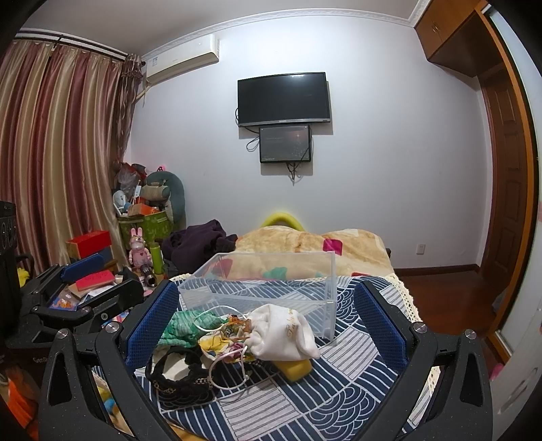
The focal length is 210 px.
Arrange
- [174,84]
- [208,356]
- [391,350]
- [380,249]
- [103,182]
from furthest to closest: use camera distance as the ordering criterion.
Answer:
[174,84] → [103,182] → [380,249] → [208,356] → [391,350]

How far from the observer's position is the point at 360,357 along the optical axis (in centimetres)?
21.8

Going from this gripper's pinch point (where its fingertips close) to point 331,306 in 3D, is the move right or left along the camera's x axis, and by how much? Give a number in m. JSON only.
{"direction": "right", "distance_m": 0.085}

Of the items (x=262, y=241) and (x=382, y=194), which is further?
(x=382, y=194)

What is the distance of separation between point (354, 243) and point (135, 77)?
264.8 cm

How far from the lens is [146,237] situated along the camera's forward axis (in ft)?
4.992

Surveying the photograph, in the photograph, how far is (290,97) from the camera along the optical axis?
1.403 m

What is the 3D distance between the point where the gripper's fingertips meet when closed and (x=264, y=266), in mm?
318

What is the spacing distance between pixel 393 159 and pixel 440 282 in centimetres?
119.3

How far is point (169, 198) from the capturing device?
1.739 meters

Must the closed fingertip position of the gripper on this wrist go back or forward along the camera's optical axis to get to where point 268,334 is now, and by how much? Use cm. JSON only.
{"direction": "forward", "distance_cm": 7.7}

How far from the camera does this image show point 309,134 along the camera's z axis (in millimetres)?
1445

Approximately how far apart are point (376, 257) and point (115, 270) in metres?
1.404

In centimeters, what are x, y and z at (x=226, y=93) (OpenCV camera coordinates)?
(-34.2, -116.6, 156.5)

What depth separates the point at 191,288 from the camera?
354 mm

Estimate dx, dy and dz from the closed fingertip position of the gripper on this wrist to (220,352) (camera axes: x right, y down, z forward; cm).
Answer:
(-5.1, 10.6, 7.1)

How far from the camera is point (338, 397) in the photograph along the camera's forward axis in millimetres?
170

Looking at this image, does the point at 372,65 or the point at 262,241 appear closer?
the point at 262,241

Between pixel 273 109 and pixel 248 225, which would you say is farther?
pixel 248 225

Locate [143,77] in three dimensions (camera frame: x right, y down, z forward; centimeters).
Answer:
(-141.1, -171.7, 167.2)

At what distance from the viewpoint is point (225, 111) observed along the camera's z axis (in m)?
1.611

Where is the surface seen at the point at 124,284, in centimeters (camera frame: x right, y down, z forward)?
(-9.6, 4.0, 11.6)

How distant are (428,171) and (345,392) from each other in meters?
1.842

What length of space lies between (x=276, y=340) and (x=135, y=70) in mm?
2721

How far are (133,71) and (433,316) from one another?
3.580 meters

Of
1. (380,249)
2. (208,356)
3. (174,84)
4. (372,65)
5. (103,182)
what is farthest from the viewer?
(174,84)

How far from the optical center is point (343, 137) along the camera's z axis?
4.764ft
